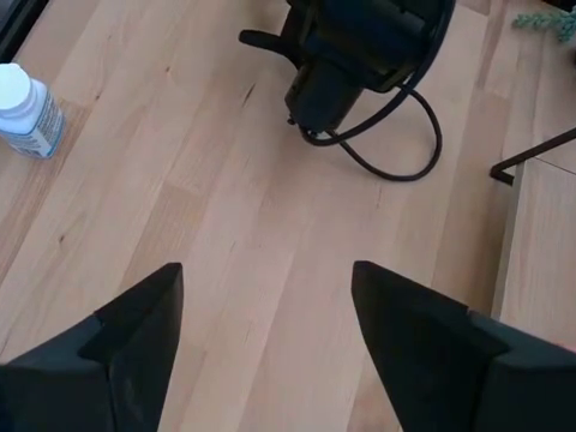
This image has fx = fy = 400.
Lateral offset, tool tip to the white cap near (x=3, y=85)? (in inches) Best guess: 7.5 inches to the left.
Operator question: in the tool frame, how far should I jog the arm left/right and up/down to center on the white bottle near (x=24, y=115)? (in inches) The gripper should go 7.1 inches to the left and 0.8 inches up.
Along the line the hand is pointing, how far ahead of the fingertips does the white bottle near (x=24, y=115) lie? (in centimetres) Something like 22.2 centimetres.
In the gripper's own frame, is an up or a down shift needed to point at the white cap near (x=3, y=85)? In the gripper's own frame, the vertical direction toward the white cap near (x=3, y=85) is up.
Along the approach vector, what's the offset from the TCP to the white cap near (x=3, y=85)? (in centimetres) Approximately 21.8 centimetres.
